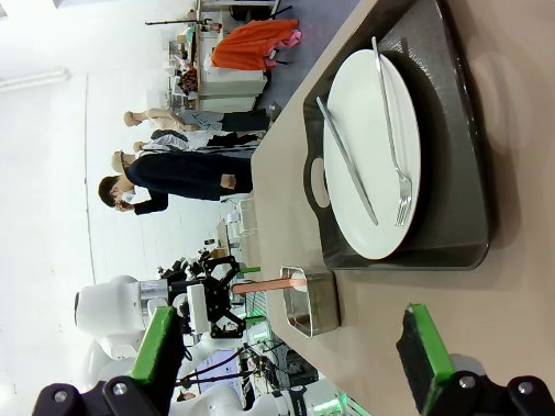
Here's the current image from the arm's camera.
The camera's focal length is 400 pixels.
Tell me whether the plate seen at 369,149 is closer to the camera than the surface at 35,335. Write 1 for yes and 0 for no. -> 1
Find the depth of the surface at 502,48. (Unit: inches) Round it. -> Approx. 11 in
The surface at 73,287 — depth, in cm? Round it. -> Approx. 415 cm
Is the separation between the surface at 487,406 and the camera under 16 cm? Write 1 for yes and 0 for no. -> 1
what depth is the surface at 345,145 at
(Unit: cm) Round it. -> Approx. 55 cm
